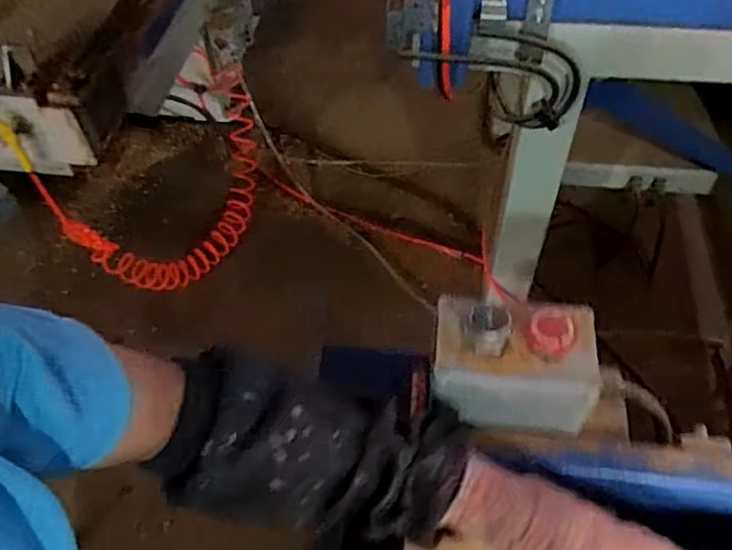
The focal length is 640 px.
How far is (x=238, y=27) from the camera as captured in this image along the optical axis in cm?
191.3

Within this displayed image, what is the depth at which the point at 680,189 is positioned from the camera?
159.4cm

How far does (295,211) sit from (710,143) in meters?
1.119

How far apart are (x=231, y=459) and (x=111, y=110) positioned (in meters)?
1.364

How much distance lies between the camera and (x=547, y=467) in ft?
1.695

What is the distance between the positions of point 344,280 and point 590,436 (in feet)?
4.528

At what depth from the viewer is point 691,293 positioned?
1675 mm

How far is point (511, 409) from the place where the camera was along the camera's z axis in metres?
0.513

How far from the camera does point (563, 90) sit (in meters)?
1.077

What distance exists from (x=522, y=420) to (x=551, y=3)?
71.6cm

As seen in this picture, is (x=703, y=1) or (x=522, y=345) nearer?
(x=522, y=345)

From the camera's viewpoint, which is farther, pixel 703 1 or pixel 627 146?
pixel 627 146

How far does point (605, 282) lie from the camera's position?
72.90 inches

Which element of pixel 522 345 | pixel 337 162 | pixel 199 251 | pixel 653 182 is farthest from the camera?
pixel 337 162

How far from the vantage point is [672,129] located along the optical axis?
1495 mm

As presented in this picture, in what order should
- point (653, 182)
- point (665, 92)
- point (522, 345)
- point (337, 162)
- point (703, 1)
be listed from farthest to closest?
point (337, 162), point (653, 182), point (665, 92), point (703, 1), point (522, 345)

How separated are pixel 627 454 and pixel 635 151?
123.0 centimetres

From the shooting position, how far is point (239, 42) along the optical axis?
189.6cm

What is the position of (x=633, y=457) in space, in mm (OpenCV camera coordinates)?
(217, 147, 516)

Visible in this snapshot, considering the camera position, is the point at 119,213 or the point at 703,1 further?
the point at 119,213

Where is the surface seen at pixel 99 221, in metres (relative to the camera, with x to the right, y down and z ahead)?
(-0.840, -0.170, 2.014)

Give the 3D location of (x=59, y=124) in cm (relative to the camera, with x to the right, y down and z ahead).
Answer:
(-60.9, -29.9, 126.6)

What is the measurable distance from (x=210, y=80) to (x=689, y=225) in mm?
1456
